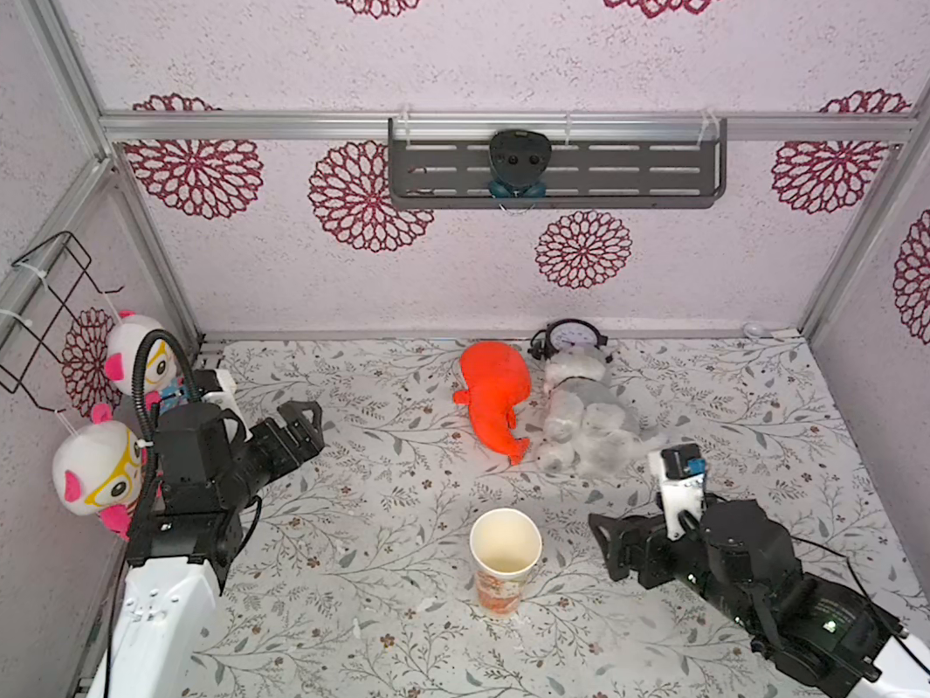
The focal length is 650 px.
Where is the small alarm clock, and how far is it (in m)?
(560, 334), 1.216 m
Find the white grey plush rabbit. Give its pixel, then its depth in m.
(587, 429), 0.966 m
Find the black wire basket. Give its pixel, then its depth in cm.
(27, 337), 76.9 cm
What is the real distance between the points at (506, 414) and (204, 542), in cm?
59.8
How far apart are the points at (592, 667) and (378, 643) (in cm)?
28.6
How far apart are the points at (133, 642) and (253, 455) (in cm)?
24.9
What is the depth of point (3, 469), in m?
0.786
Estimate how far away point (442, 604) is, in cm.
90.8
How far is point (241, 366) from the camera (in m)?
1.193
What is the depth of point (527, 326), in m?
1.268
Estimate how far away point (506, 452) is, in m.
1.055
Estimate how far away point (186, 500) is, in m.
0.602
